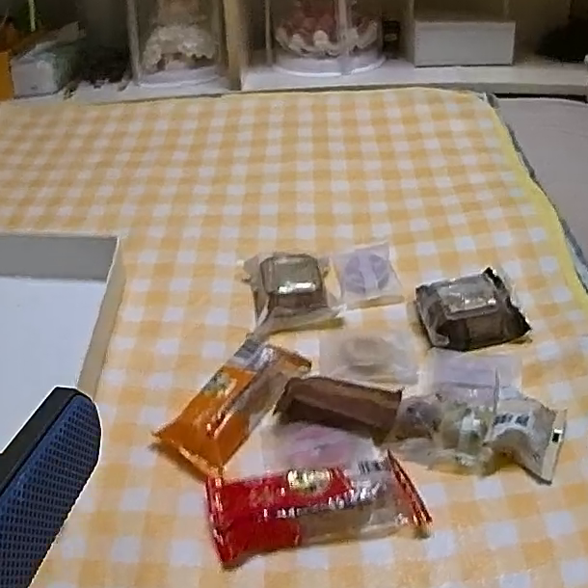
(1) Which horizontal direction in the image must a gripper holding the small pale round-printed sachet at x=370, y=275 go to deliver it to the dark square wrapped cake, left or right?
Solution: Right
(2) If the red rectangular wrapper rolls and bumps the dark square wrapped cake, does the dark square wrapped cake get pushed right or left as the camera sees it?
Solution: Right
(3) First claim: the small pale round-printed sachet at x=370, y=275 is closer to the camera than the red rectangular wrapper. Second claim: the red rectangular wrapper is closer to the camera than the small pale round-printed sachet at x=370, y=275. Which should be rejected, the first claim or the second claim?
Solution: The first claim
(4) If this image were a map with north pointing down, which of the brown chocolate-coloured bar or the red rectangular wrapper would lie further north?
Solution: The red rectangular wrapper
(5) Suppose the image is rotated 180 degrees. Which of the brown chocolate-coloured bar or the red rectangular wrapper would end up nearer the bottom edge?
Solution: The brown chocolate-coloured bar
